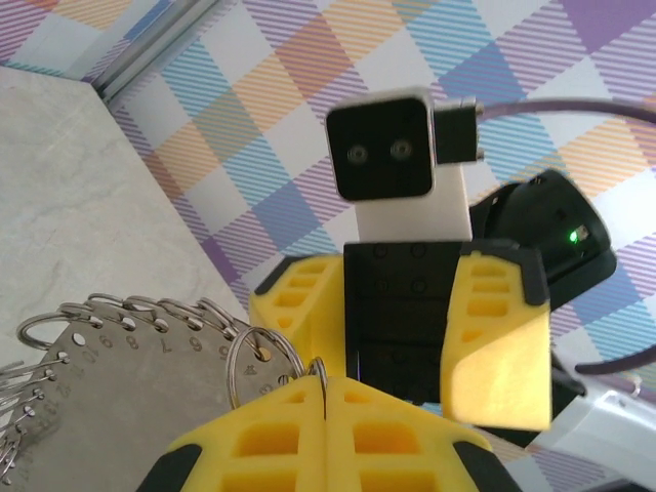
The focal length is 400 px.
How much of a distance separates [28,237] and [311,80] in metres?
0.427

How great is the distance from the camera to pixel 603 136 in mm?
552

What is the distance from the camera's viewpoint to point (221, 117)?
0.651 m

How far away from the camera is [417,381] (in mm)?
169

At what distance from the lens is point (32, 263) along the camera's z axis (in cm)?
37.2

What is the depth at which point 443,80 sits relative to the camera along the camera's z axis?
0.575m

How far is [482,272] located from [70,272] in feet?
1.338

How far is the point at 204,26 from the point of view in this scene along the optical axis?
24.19 inches

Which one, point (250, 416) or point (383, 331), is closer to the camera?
point (250, 416)

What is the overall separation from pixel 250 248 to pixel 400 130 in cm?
56.0

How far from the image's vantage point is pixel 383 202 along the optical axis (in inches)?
7.06

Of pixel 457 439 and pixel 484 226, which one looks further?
pixel 484 226

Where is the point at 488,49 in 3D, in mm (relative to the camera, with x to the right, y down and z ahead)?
(231, -274, 554)

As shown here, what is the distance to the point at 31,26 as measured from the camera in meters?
0.470

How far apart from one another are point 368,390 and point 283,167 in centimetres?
59.6

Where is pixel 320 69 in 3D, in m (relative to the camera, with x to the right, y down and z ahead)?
(-0.003, -0.268, 0.604)

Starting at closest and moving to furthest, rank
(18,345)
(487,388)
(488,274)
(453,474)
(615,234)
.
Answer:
(453,474), (487,388), (488,274), (18,345), (615,234)

